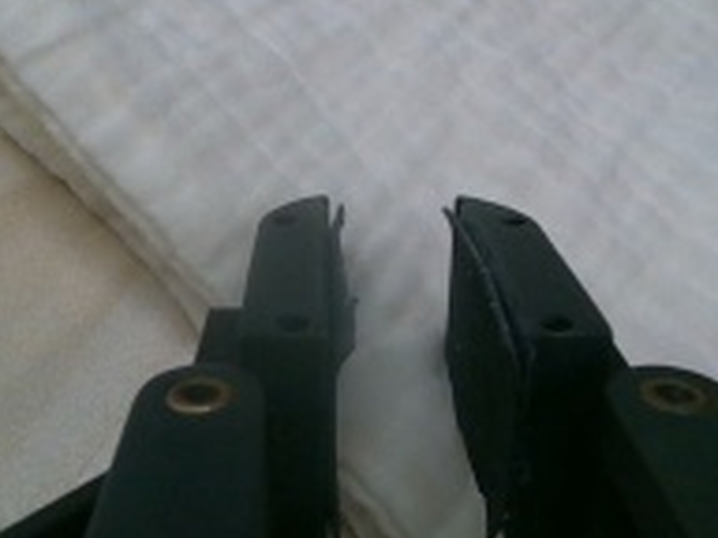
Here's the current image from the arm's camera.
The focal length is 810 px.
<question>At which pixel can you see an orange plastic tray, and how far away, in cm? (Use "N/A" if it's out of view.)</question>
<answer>N/A</answer>
